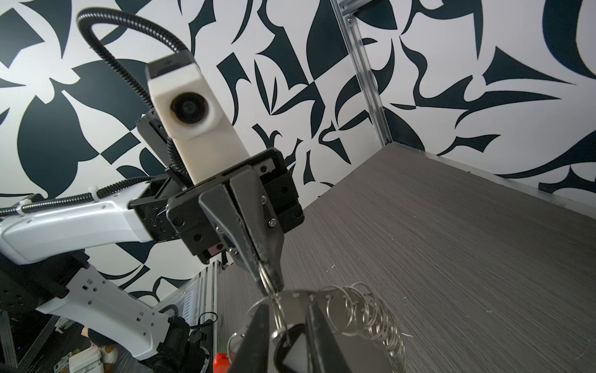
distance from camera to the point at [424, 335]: 0.352 m
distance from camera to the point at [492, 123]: 0.453 m
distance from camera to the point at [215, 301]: 0.631 m
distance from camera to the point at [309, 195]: 0.808 m
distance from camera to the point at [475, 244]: 0.409 m
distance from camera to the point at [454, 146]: 0.568 m
